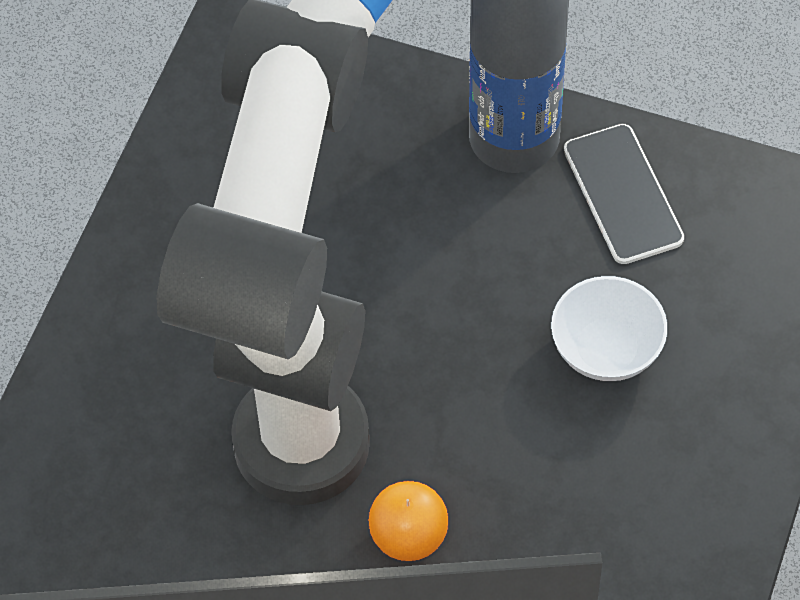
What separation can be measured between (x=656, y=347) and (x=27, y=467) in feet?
1.896

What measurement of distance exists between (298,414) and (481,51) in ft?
1.248

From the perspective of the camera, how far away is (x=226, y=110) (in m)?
2.427

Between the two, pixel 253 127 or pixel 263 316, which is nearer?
pixel 263 316

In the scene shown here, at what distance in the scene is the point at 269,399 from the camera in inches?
82.78

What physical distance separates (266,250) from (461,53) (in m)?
1.670

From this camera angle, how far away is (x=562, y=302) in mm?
2267

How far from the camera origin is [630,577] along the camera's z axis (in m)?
2.172

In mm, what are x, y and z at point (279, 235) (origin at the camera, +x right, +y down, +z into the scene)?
(-89, -48, 1836)

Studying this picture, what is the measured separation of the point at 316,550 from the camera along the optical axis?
2190 millimetres

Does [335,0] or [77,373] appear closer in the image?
[335,0]

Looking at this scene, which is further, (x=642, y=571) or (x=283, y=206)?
(x=642, y=571)

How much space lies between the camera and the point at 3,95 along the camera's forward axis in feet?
11.259

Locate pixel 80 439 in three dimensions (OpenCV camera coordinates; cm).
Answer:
(-28.9, 12.6, 224.9)

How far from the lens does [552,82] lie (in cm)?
227.7

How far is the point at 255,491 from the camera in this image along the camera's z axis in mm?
2220

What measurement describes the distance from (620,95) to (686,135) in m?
1.019
